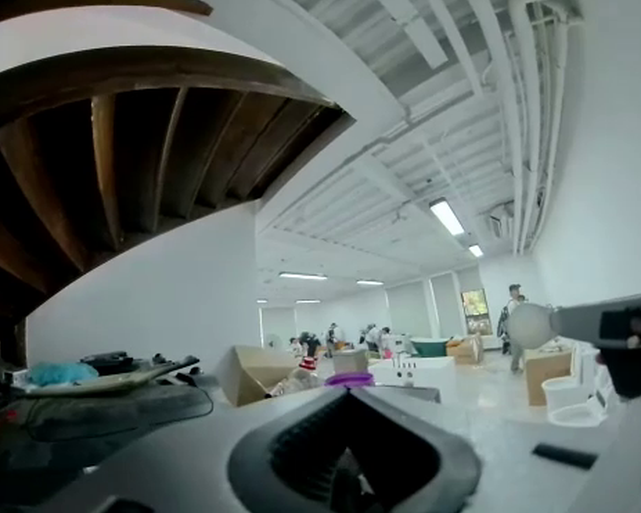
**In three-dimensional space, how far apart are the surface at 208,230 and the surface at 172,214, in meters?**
0.33 metres

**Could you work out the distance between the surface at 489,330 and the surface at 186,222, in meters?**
6.49 metres

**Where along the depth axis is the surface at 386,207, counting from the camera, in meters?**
2.64 metres

